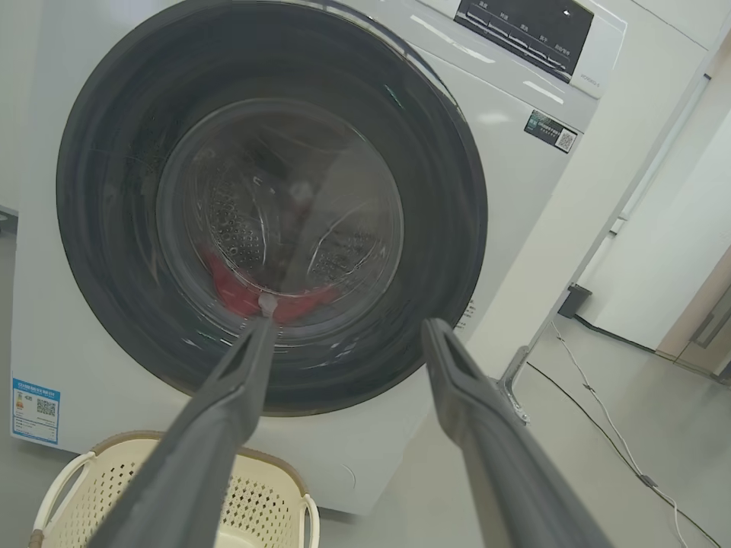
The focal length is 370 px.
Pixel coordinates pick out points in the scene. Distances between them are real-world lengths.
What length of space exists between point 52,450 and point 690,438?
2519 mm

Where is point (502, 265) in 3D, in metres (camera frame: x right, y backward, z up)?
(0.178, -0.488, 0.010)

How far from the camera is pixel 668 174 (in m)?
2.960

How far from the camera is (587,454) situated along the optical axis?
1.249 m

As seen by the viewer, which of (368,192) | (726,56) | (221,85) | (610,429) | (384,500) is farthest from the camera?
(726,56)

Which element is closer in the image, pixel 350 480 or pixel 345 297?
pixel 345 297

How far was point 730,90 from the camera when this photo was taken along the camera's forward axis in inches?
105.06

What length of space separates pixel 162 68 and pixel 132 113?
5.7 cm

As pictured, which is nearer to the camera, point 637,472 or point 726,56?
point 637,472

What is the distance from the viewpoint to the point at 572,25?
1.359 feet

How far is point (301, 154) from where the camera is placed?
0.461 metres

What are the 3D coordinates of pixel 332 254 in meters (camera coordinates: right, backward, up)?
(-0.045, -0.515, 0.025)

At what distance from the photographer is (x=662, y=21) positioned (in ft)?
2.976

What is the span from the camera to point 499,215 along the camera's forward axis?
1.530ft

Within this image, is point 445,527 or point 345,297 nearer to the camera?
point 345,297

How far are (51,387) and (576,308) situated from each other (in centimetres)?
368.6

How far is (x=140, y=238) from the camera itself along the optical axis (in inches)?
16.98

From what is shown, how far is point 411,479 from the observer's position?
2.666 ft

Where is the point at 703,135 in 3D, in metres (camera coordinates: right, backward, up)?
(2.525, -2.790, 1.037)

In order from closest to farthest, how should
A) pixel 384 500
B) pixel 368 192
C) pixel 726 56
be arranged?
pixel 368 192 < pixel 384 500 < pixel 726 56

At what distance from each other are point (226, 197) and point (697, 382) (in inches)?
168.29

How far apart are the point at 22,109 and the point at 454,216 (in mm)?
1095

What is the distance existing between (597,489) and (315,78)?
51.82 inches
